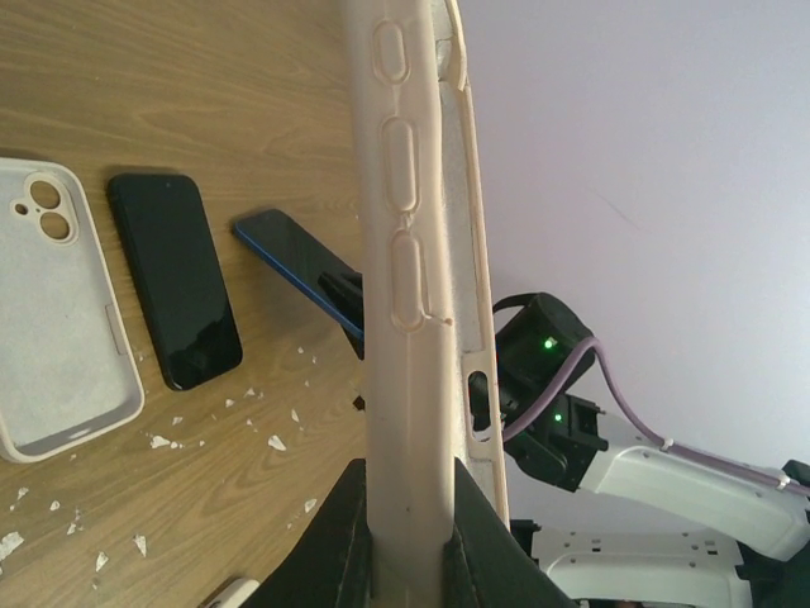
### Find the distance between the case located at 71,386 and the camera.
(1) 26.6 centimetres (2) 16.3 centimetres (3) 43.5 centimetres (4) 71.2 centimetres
(1) 26.6 centimetres

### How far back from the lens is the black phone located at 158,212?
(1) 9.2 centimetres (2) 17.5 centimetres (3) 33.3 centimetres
(3) 33.3 centimetres

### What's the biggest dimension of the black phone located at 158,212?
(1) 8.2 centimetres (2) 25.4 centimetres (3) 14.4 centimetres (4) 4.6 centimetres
(3) 14.4 centimetres

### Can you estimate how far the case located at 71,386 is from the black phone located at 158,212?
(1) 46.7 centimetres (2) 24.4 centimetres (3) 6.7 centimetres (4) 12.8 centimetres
(4) 12.8 centimetres

